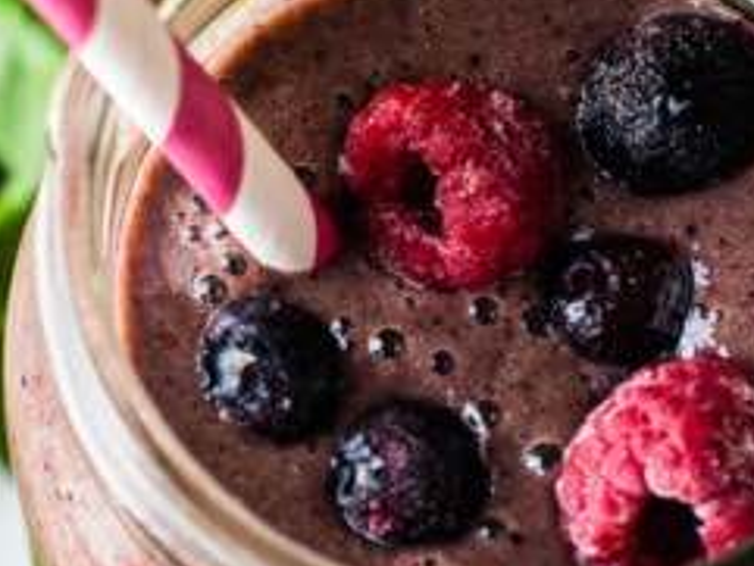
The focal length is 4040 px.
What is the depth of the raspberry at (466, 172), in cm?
38.6
